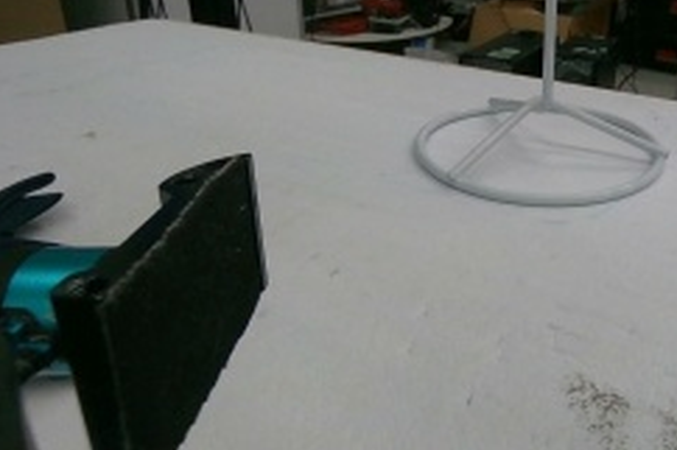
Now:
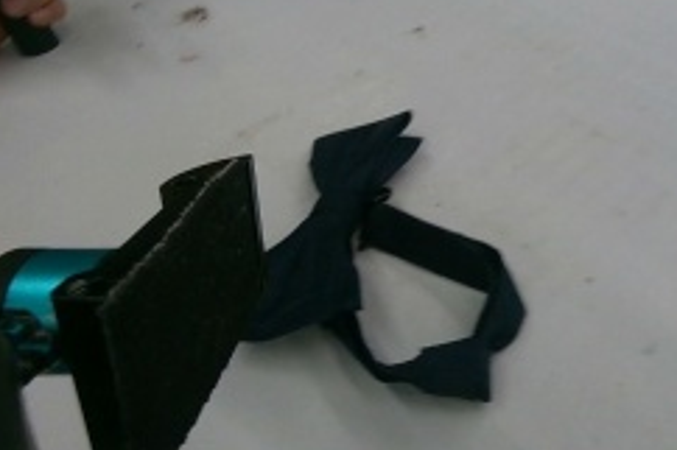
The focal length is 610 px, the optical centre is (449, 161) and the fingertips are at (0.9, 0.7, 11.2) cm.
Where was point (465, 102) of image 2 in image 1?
[124, 176]
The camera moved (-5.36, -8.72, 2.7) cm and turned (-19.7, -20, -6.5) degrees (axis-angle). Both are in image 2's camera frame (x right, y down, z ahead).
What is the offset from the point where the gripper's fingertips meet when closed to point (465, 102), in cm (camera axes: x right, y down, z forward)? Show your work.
Same point in image 1: (124, 176)
Lens distortion: small
With the camera's turn undone = (124, 176) rotated by (19.7, 20, 6.5) degrees = (365, -56)
Parallax in y = -56 - 102 = -158 px
Pixels from centre = -56 - 161 = -217 px
Depth = (focal length * move down - pixels from centre * move ahead) / parallax = (610 * (-8.72) - (-217) * 2.7) / (-158) = (-5319.2 - (-585.9)) / (-158) = -4733.3 / (-158) = 30.0 cm
Right of the camera = (x - centre x) * depth / focal length = (465 - 449) * 30.0 / 610 = 0.8 cm
Down from the camera = (y - centre y) * depth / focal length = (102 - 161) * 30.0 / 610 = -2.9 cm
Offset = (right, down, depth) - fingertips = (0.8, -2.9, 30.0) - (0.9, 0.7, 11.2) = (-0.1, -3.6, 18.8) cm
Between the fingers? no
